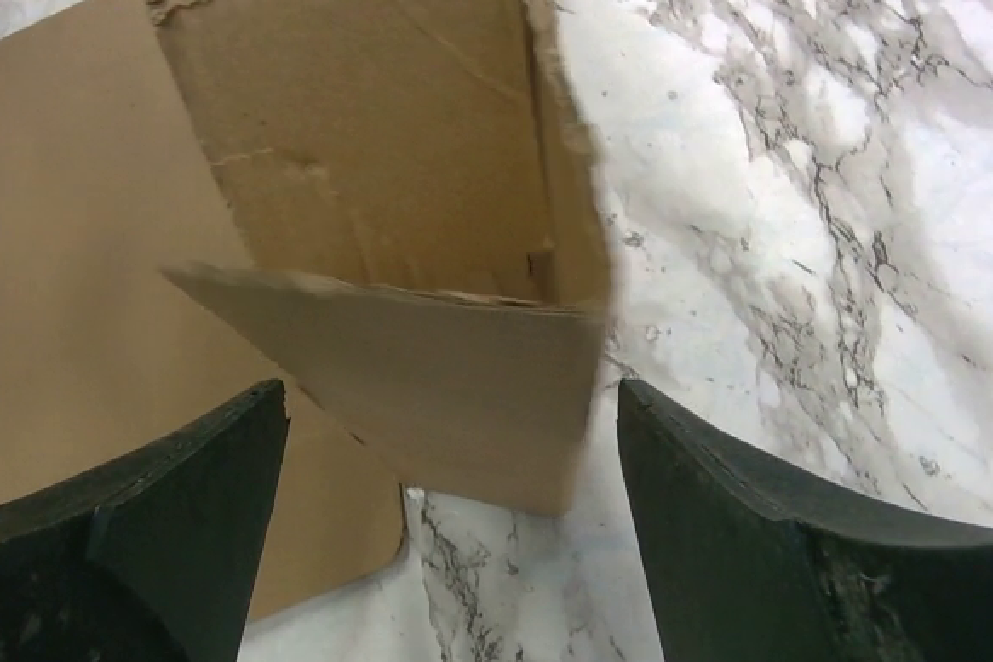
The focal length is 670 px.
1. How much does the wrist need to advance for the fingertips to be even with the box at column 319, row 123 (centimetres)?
Close to 1.0 centimetres.
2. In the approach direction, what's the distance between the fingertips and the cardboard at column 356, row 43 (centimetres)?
1.4 centimetres forward.
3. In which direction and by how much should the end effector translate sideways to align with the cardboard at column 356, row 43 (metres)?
0.012 metres to the left, more or less.
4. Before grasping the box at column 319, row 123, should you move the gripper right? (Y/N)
N
